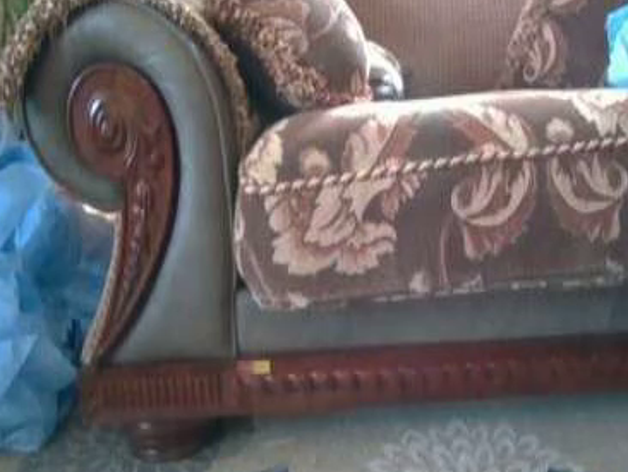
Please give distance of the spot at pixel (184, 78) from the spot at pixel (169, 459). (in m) Approximately 0.516 m.
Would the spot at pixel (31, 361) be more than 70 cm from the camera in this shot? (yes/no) Yes.
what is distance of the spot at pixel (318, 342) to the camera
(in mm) Approximately 983 mm.
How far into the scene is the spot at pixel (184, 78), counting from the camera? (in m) Approximately 0.901 m.
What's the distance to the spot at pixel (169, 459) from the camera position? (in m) Approximately 1.054 m.
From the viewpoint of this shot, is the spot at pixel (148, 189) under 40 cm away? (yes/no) No.
